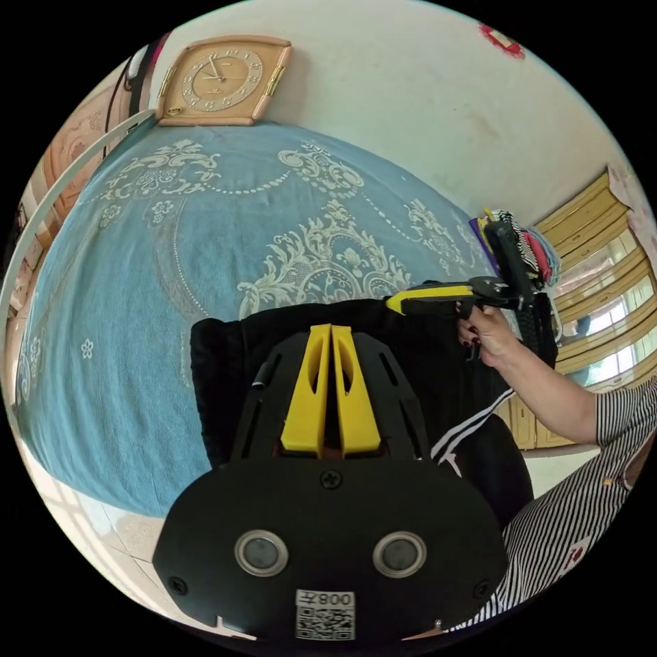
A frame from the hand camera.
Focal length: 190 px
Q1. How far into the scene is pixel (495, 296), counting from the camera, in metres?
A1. 0.165 m, roughly.

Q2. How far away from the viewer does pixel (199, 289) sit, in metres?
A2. 0.173 m or so.

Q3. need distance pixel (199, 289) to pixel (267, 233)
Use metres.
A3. That's roughly 0.118 m.

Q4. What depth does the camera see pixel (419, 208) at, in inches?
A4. About 18.6 in.

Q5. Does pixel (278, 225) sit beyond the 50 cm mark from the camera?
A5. No

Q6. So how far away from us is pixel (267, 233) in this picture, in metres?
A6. 0.229 m or so.

